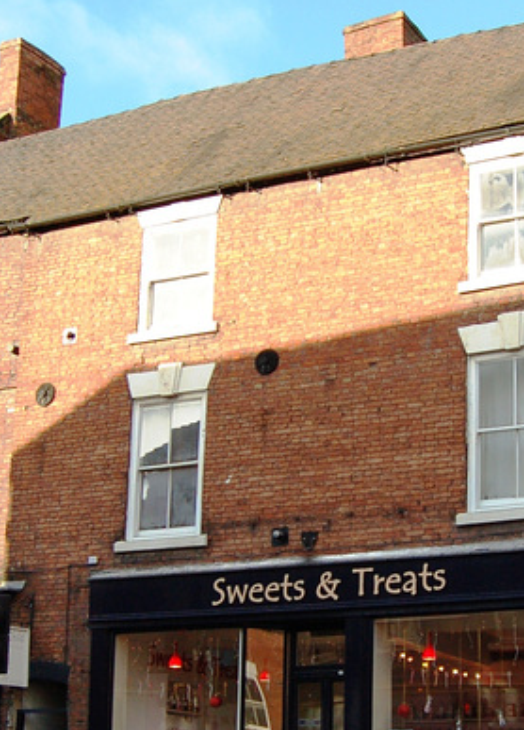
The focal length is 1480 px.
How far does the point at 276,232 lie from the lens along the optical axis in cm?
1914

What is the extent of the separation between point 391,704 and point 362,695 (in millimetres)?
353

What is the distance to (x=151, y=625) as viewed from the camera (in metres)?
18.5

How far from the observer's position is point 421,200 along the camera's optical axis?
1815 centimetres

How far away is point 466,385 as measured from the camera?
17.1m

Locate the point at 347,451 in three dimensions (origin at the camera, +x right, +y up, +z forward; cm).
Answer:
(103, -104, 1767)

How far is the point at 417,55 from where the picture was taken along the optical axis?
2206 centimetres

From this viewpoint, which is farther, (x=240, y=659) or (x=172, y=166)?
(x=172, y=166)

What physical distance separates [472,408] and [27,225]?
24.4 feet

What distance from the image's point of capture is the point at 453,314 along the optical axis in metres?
17.5

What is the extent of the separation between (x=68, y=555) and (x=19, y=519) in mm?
1033

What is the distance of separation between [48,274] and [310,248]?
4.16 metres

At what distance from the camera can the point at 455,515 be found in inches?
656

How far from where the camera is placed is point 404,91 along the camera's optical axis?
67.8 ft

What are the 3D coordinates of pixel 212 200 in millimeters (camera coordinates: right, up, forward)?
(-656, 2166, 19704)

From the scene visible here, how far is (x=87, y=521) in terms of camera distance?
63.6ft

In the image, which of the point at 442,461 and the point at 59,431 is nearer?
the point at 442,461

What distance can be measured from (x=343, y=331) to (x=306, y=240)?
1.43 meters

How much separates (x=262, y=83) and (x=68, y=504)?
25.5 feet

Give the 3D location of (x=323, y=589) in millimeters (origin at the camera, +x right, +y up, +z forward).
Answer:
(717, -2627, 17288)
